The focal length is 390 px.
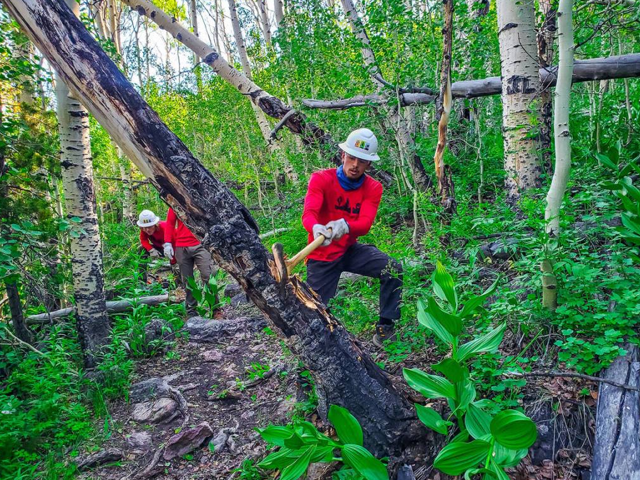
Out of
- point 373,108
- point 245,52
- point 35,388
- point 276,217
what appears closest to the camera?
point 35,388

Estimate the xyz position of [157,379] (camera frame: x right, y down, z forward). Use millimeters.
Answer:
(-1652, 1416, 3902)

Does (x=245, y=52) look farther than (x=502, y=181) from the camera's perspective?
Yes

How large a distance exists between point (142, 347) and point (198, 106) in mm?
9380

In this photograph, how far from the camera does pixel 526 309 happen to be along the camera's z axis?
2455 millimetres

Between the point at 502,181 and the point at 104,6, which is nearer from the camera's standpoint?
the point at 502,181

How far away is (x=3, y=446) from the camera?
2.72 m

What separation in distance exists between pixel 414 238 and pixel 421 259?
0.87 m

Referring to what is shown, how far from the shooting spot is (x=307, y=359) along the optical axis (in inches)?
91.0

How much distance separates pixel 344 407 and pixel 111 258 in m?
5.82

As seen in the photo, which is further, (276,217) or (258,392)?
(276,217)

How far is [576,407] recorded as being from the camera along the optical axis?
7.11 ft

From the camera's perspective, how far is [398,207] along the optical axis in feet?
18.8

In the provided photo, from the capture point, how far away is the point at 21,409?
10.6ft

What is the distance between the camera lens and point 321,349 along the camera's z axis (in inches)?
90.3

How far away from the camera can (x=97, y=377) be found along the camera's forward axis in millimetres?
3782

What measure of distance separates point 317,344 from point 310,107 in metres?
5.07

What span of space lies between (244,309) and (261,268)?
363 cm

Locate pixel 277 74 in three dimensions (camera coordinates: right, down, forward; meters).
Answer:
(-0.78, -3.01, 7.07)

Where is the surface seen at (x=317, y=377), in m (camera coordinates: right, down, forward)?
(-0.01, 0.83, 2.34)

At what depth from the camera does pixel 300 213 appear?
276 inches

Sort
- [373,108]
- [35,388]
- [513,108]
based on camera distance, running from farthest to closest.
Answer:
[373,108]
[513,108]
[35,388]

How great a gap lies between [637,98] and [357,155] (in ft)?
10.4
